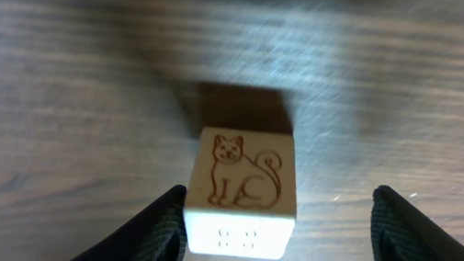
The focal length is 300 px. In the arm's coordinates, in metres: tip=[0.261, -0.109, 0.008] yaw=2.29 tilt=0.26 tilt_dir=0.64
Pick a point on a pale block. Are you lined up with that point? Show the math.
Pale block: pixel (240, 209)
Where the gripper would land: (273, 202)
Error right in the image ≈ -0.009 m
Error up in the image ≈ 0.013 m (as if seen from straight overhead; perspective puts the point's pixel below the landing spot)
Image right, in the arm's axes = (cos(yaw), sin(yaw)) = (cos(2.29), sin(2.29)) = (-0.659, 0.752)
Image up, in the arm's axes = (-sin(yaw), cos(yaw)) = (-0.752, -0.659)
Move = error right × image right + error up × image up = -0.009 × (-0.659, 0.752) + 0.013 × (-0.752, -0.659) = (-0.004, -0.015) m
New position = tip + move = (0.261, -0.109) + (-0.004, -0.015) = (0.257, -0.124) m
Length of the move = √((-0.004)² + (-0.015)²) = 0.016 m
Lined up (within 0.02 m)? 0.016 < 0.02, so yes
